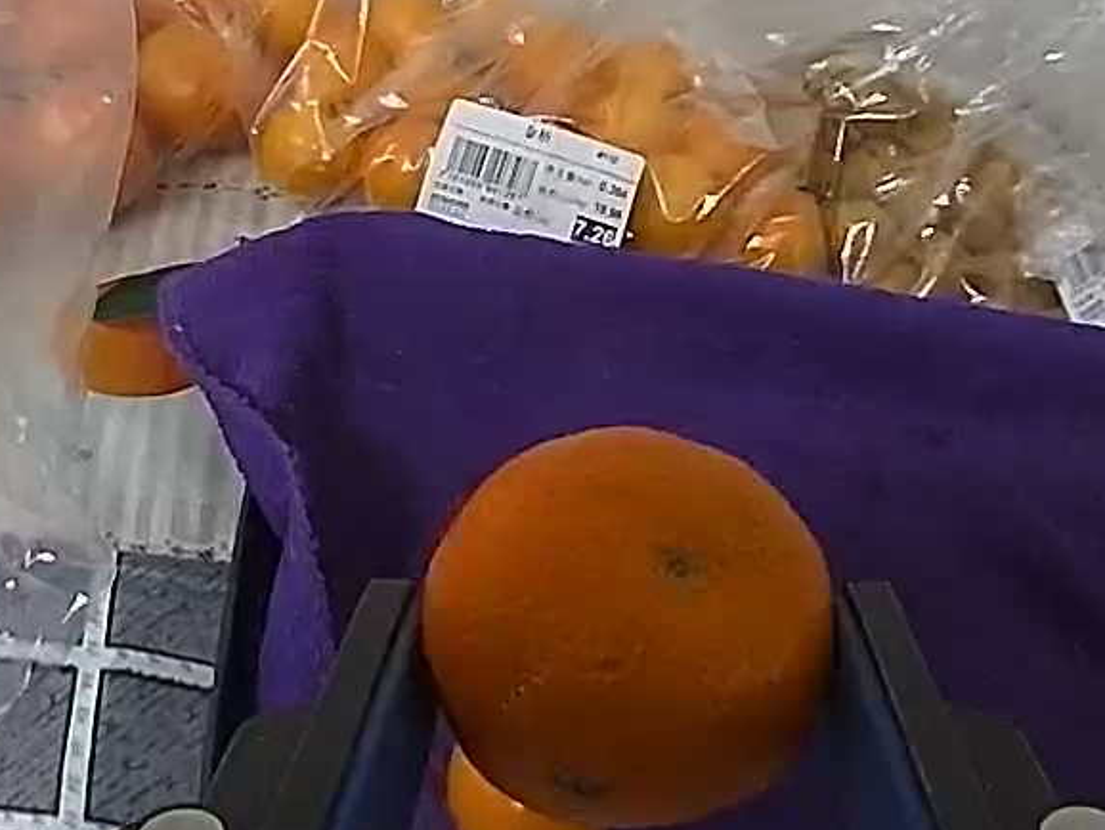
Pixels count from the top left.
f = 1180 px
The orange located at column 629, row 622 is the target. Which way does the purple towel located at column 1054, row 492 have to move in the image to reach it, right or left?
Options: left | right
left
Is the purple towel located at column 1054, row 492 closer to the camera than the orange located at column 629, row 622? Answer closer if so, farther if not.
Options: closer | farther
farther
For grasp planning: is the width of the orange located at column 629, row 622 more than 60 millimeters?
Options: No | Yes
No
